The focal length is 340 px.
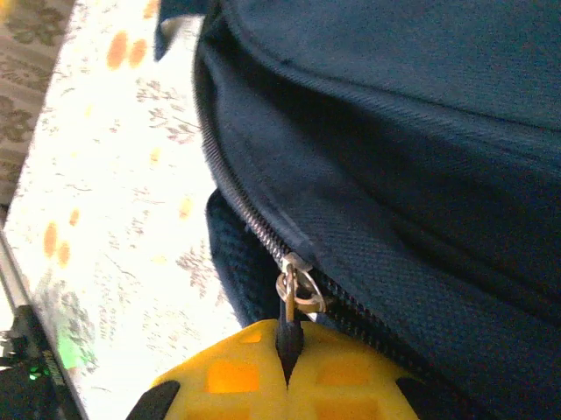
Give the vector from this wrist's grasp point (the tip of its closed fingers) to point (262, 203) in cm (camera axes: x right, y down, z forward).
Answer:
(-0.7, -3.7, 0.1)

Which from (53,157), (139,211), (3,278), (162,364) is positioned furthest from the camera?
(3,278)

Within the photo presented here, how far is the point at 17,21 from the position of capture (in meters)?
0.424

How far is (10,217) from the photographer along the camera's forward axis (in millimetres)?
440

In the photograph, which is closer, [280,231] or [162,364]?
[280,231]

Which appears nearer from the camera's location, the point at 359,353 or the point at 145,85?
the point at 359,353

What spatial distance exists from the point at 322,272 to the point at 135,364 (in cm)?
21.7

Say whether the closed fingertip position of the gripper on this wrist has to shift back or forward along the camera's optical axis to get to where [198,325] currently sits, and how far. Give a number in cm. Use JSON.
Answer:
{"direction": "forward", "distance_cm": 11.4}

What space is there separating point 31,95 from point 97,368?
40.0 centimetres

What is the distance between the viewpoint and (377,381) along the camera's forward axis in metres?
0.062

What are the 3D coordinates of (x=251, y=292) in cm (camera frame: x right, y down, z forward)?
(-1.1, 2.8, 11.4)

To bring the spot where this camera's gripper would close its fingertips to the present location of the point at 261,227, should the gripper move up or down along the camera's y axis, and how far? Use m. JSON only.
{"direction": "up", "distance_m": 0.031}

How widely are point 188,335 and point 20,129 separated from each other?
0.450m

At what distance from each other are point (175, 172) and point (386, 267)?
0.194 m

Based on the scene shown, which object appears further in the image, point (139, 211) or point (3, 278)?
point (3, 278)

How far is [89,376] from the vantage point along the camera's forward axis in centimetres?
27.6

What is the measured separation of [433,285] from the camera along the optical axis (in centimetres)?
7.3

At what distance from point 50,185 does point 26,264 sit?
0.320ft

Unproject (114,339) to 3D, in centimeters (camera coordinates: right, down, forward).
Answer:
(-13.0, 10.0, 26.0)

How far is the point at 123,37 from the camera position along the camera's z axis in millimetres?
315

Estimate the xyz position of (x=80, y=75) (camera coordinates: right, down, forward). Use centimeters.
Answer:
(-21.7, -14.3, 36.1)

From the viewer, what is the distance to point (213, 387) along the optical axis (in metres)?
0.061

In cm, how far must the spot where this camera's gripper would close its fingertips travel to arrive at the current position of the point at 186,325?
14.1

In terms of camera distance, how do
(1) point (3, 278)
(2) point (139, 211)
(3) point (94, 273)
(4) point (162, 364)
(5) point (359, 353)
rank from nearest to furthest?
(5) point (359, 353) → (4) point (162, 364) → (2) point (139, 211) → (3) point (94, 273) → (1) point (3, 278)

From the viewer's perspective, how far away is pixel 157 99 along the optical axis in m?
0.266

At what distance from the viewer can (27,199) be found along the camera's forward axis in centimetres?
41.0

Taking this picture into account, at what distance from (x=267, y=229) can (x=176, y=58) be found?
8.57 inches
